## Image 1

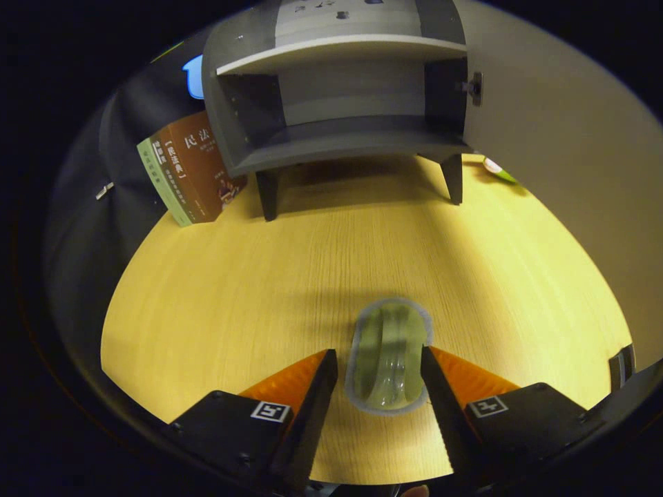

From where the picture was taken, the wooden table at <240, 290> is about 320 millimeters away.
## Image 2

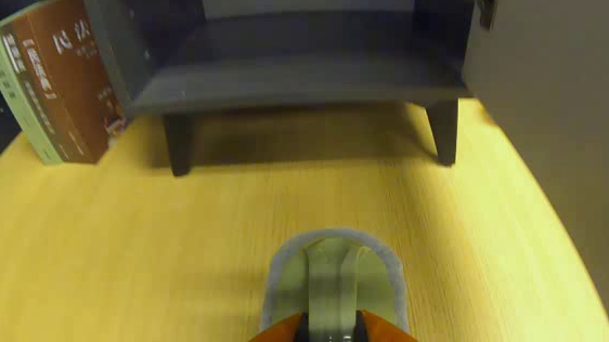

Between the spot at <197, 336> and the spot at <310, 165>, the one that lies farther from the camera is the spot at <310, 165>.
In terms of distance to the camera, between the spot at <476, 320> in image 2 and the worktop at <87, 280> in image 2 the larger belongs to the worktop at <87, 280> in image 2.
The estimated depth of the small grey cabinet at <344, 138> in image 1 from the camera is 324 millimeters.
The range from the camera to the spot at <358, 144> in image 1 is 291 millimeters.
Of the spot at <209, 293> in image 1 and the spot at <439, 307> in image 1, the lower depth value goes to the spot at <439, 307> in image 1.
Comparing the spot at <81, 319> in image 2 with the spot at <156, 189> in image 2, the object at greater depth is the spot at <156, 189> in image 2.
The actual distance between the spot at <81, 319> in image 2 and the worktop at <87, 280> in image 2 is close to 56 millimeters.
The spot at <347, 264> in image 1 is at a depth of 305 millimeters.
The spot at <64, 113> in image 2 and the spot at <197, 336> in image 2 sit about 379 millimeters from each other.
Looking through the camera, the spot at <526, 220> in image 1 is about 281 millimeters away.
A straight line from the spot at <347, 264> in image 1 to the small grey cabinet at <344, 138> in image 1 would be 228 millimeters long.
